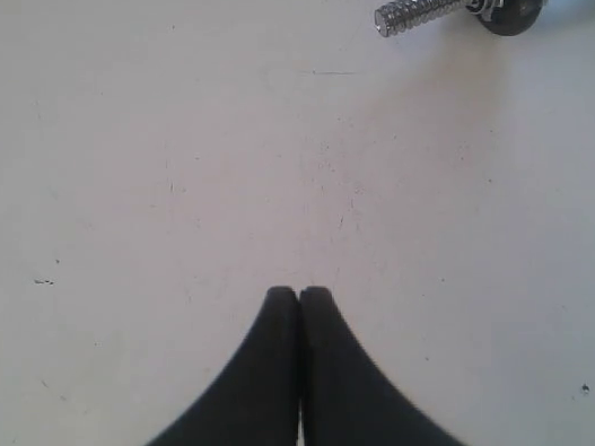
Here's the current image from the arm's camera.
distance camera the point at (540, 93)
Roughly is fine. 42 centimetres
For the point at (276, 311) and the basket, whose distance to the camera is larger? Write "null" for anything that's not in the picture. null
